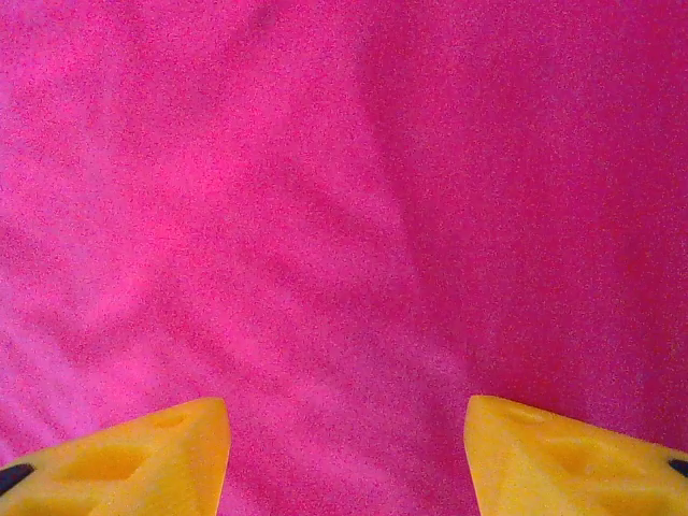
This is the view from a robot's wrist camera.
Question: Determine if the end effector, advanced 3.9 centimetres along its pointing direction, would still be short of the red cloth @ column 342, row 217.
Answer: no

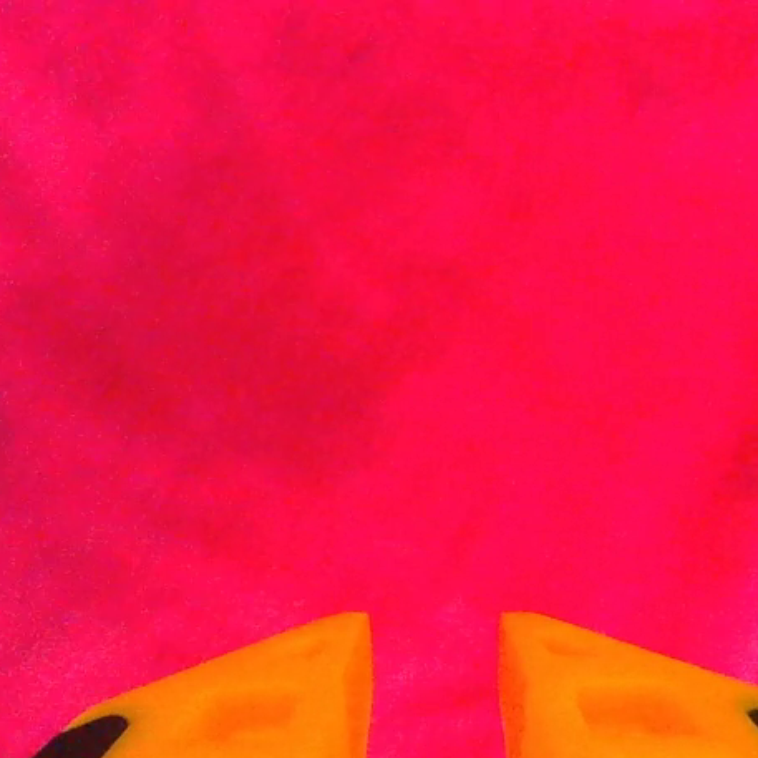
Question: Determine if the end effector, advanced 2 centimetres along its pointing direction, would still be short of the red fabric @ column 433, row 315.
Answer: yes

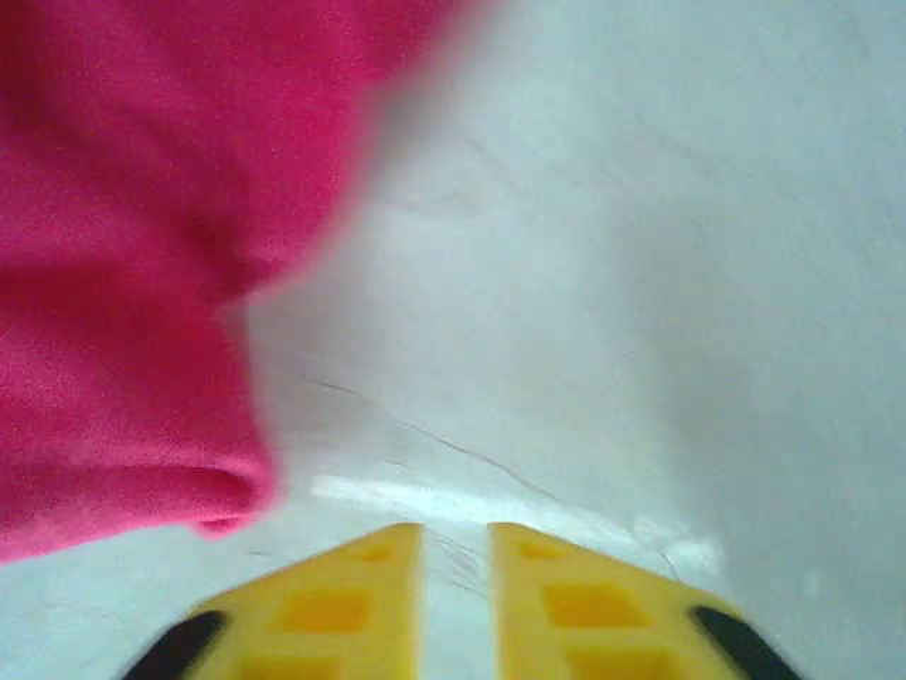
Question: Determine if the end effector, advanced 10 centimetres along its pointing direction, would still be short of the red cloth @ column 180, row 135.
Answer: no

